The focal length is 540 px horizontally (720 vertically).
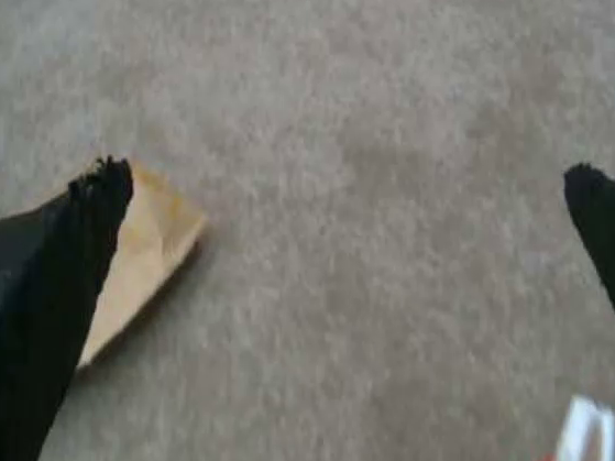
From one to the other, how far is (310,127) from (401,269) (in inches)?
4.65

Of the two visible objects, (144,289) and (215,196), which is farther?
(215,196)

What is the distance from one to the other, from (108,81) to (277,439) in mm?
313

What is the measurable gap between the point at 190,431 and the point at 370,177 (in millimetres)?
158

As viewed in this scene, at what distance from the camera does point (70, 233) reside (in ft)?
0.317

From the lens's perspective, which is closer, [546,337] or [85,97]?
[546,337]

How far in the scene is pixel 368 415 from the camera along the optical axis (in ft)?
0.870

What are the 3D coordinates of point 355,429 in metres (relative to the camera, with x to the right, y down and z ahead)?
(0.024, 0.072, 0.263)

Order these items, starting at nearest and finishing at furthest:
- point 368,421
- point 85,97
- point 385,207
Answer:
point 368,421
point 385,207
point 85,97

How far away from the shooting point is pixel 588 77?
351mm

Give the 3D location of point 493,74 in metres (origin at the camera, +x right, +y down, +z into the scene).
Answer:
(0.131, -0.083, 0.371)

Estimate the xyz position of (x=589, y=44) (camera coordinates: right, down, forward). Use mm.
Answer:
(198, -98, 367)

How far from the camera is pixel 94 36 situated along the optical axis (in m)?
0.518

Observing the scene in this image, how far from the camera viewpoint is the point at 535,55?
0.372 m

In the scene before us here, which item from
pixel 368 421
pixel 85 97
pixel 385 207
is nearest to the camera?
pixel 368 421

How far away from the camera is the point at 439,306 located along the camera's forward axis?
0.287 meters

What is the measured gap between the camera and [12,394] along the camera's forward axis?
0.261 ft

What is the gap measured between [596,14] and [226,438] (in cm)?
33.8

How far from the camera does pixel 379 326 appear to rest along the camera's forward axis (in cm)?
28.8

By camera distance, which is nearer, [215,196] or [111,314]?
[111,314]

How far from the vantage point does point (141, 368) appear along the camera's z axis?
30.6 cm

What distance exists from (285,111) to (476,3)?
0.168 meters

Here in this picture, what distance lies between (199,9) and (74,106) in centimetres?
13.4
